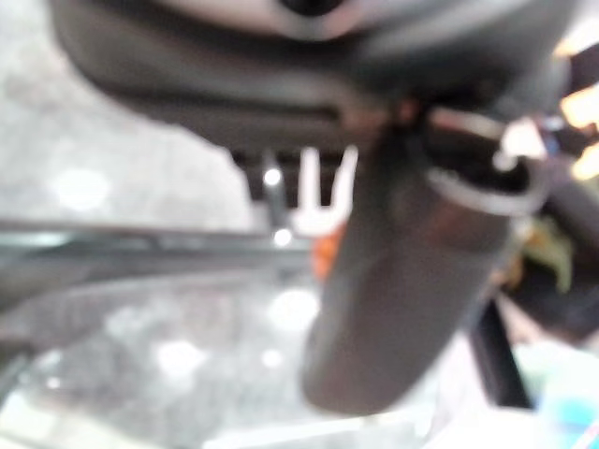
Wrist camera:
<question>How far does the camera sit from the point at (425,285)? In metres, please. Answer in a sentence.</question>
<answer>The distance from the camera to the point at (425,285) is 0.056 metres.</answer>
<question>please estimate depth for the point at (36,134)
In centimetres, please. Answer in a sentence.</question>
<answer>The camera is separated from the point at (36,134) by 44.2 centimetres.</answer>
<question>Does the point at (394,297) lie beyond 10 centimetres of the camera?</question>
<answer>no</answer>
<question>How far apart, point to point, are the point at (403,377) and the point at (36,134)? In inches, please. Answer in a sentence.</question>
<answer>The distance from the point at (403,377) to the point at (36,134) is 24.4 inches.</answer>
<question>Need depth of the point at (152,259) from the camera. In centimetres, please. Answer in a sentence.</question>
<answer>The point at (152,259) has a depth from the camera of 24.0 centimetres.</answer>
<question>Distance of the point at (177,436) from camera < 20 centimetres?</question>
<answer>no</answer>
